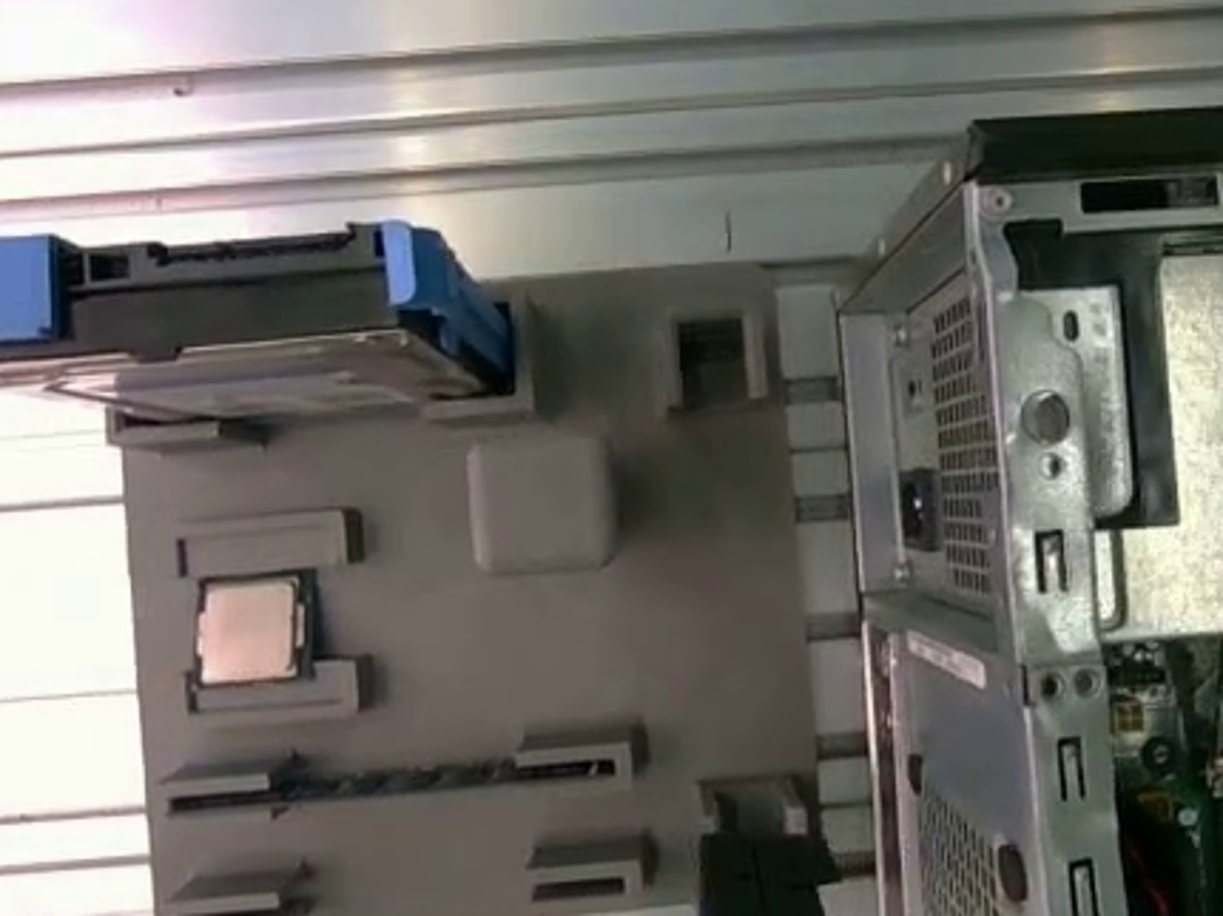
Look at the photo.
Give me the width of the small chip located at (251, 621), please.
About 3.4 cm across.
What distance is the small chip located at (251, 621) from the camera at?
About 35.7 cm.
